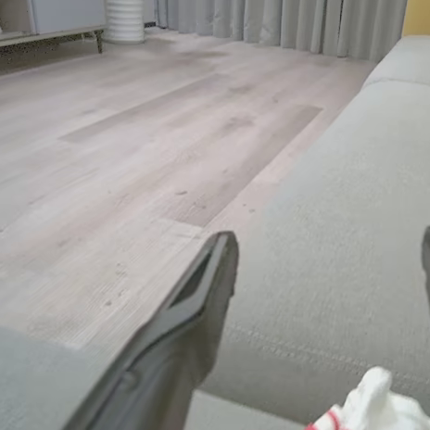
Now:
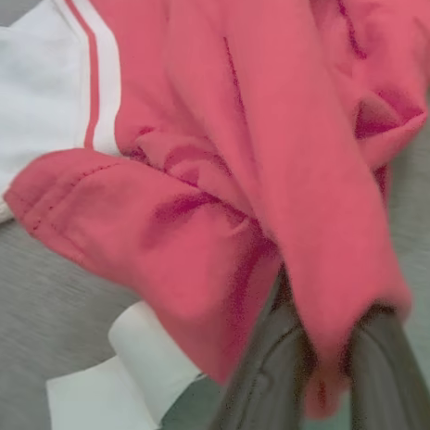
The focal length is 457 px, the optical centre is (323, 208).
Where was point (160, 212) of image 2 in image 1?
out of view
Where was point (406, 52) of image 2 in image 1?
out of view
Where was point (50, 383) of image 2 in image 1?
out of view
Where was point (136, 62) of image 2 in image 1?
out of view
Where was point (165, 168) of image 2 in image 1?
out of view
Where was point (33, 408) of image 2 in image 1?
out of view
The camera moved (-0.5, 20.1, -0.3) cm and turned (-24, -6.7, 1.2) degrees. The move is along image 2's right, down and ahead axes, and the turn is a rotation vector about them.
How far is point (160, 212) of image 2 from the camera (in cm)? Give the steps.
Match in image 1: out of view, so can't triangulate
Depth by eye ≈ 12.7 cm
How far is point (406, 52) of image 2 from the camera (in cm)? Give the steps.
Match in image 1: out of view, so can't triangulate
Depth by eye ≈ 19.9 cm
